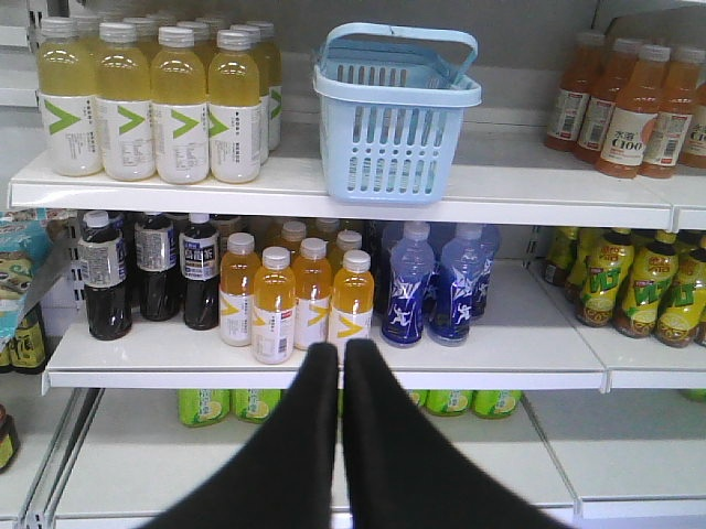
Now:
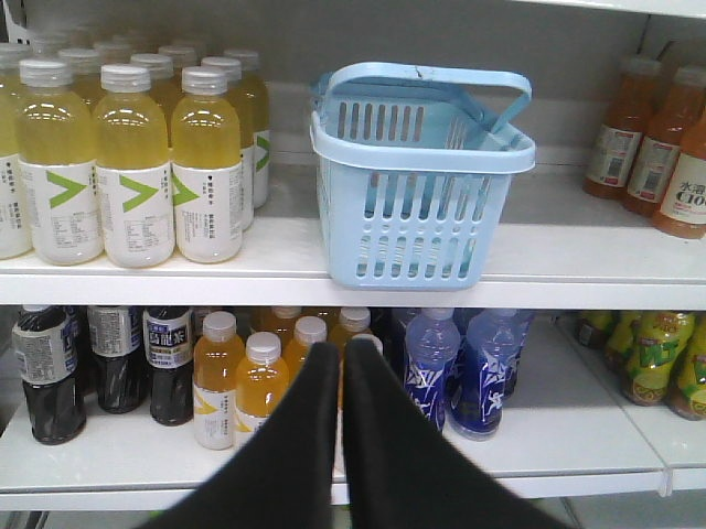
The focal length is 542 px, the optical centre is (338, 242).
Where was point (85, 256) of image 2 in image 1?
[143, 174]
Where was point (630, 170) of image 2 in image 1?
[580, 126]
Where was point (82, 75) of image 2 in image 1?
[141, 36]
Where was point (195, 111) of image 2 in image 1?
[226, 63]
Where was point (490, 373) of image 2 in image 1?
[459, 287]
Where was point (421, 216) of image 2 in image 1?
[395, 142]
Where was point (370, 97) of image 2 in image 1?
[362, 60]
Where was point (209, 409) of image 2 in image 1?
[232, 310]
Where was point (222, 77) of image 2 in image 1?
[246, 37]
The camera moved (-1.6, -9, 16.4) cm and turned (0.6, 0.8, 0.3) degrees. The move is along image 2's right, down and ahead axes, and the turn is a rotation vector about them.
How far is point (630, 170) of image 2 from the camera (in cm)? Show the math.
Match in image 1: (580, 126)
Lens distortion: small
Without the rotation = (580, 126) rotated by (-0.6, -0.8, -0.3) degrees = (570, 131)
Parallax in x = 570 - 630 = -60 px
Pixels from centre = 570 - 338 = 232 px
Depth = (focal length × move right - pixels from centre × move ahead) / parallax = (542 × (-1.6) - 232 × 16.4) / (-60) = (-867.2 - 3804.8) / (-60) = -4672 / (-60) = 77.9 cm
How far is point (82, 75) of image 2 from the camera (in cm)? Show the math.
Match in image 1: (141, 36)
Lens distortion: small
Without the rotation = (141, 36) rotated by (-0.6, -0.8, -0.3) degrees = (132, 42)
Parallax in x = 132 - 82 = 50 px
Pixels from centre = 132 - 338 = -206 px
Depth = (focal length × move right - pixels from centre × move ahead) / parallax = (542 × (-1.6) - (-206) × 16.4) / 50 = (-867.2 - (-3378.4)) / 50 = 2511.2 / 50 = 50.2 cm
